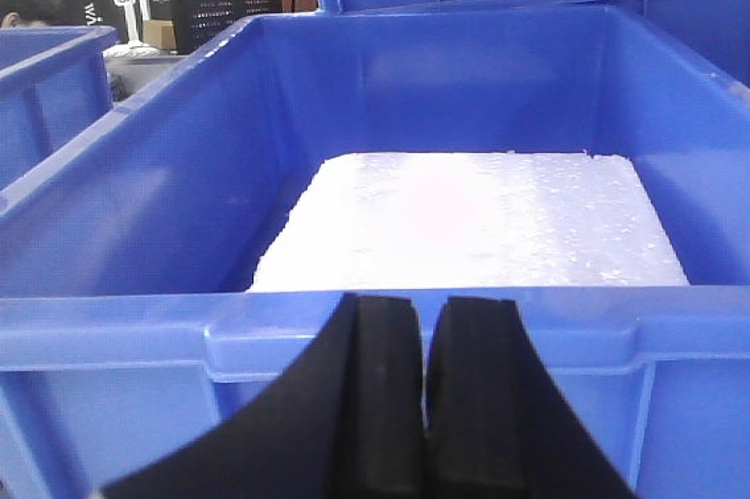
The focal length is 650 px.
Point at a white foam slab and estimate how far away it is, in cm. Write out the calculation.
Location: (470, 221)
Edges: (287, 223), (658, 216)
Apparent size = √((658 - 287)² + (223 - 216)²) = 371 px
Physical size ≈ 23.8 cm
Depth = focal length × physical size / apparent size = 650 × 23.8 / 371 = 41.7 cm
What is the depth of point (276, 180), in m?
0.62
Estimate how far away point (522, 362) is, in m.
0.10
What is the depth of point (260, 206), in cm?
56.6
